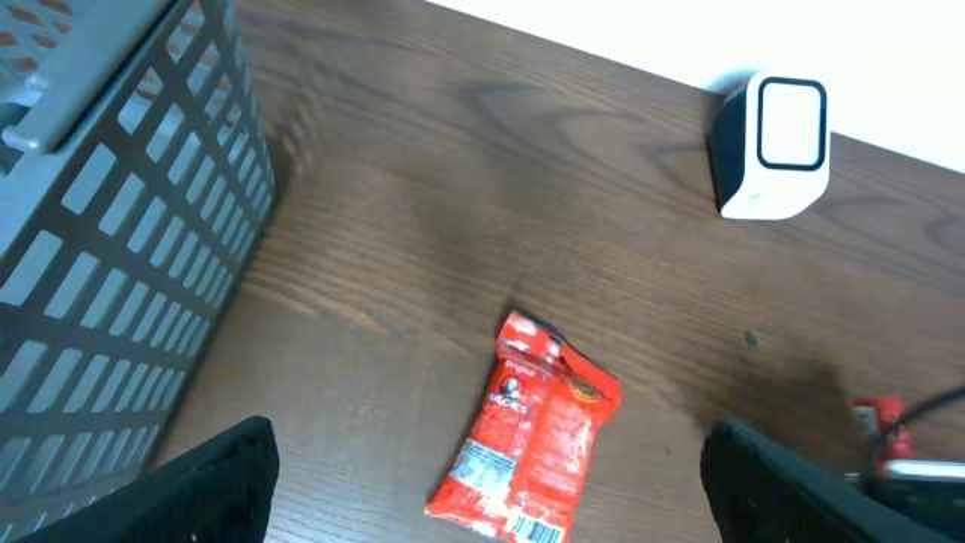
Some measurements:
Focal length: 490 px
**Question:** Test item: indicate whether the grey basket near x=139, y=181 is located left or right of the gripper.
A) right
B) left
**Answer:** B

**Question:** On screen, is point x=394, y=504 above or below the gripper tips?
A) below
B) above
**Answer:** A

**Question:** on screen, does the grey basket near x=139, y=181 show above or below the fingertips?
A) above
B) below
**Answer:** A

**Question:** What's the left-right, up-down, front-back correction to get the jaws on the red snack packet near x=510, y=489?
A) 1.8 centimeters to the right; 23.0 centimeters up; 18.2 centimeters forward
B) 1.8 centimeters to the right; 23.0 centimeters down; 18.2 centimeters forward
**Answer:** B

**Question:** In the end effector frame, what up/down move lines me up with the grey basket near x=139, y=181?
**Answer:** 1.7 centimeters up.

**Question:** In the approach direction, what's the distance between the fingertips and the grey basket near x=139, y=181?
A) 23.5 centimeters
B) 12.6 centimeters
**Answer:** B

